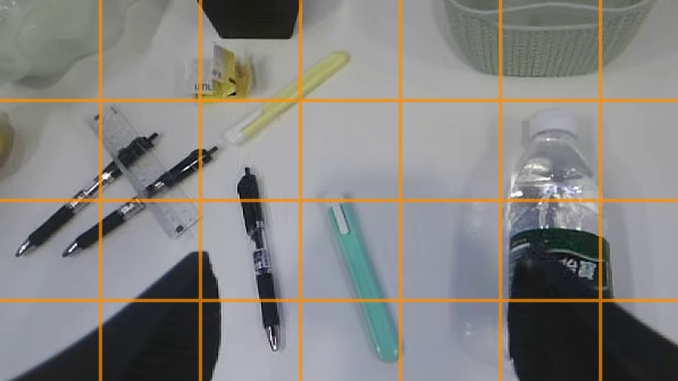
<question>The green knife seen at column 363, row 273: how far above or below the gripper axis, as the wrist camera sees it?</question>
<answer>0.169 m down</answer>
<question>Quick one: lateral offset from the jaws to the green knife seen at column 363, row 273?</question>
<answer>0.006 m to the right</answer>
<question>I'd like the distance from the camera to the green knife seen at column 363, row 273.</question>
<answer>0.392 m</answer>
